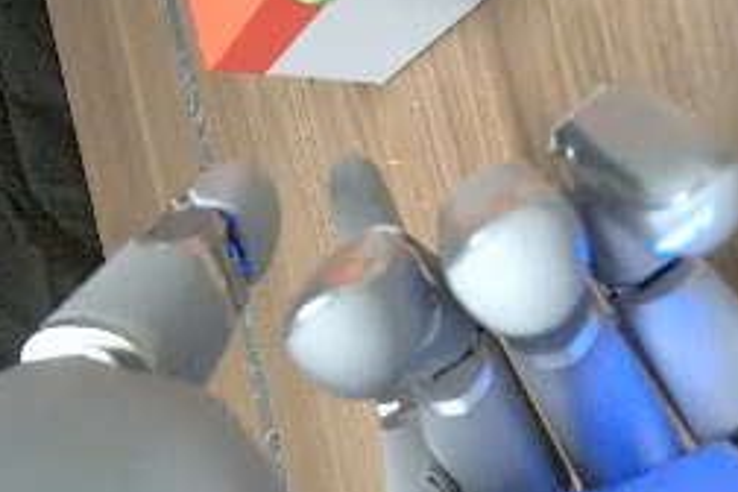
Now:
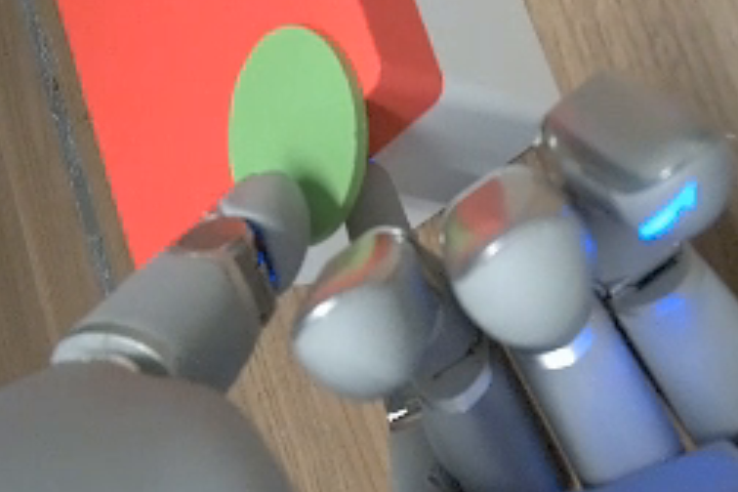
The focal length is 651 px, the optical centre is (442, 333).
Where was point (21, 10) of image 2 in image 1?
out of view
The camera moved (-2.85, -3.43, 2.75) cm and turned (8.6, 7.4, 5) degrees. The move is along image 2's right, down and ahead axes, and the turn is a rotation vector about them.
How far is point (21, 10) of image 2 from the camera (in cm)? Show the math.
In image 1: out of view, so can't triangulate
Estimated depth ≈ 41.8 cm
